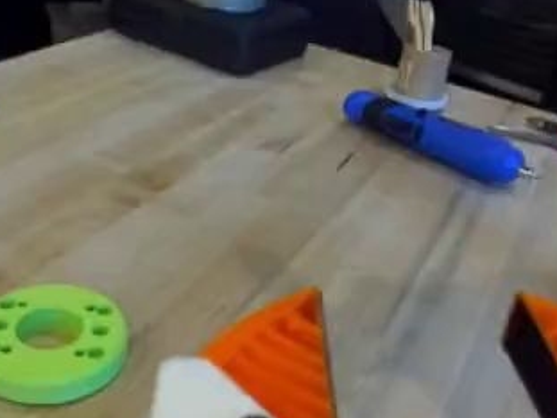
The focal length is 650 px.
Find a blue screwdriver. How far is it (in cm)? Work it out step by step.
Location: (454, 144)
Endpoints: (352, 93), (523, 175)
Apparent size = sqrt((523 - 352)^2 + (175 - 93)^2) = 190 px
Real size ≈ 20.7 cm
Depth = focal length * real size / apparent size = 650 * 20.7 / 190 = 70.8 cm
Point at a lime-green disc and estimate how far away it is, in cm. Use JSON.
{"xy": [47, 343], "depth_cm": 39.4}
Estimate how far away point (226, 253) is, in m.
0.503
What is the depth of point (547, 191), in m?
0.672
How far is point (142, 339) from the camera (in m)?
0.412
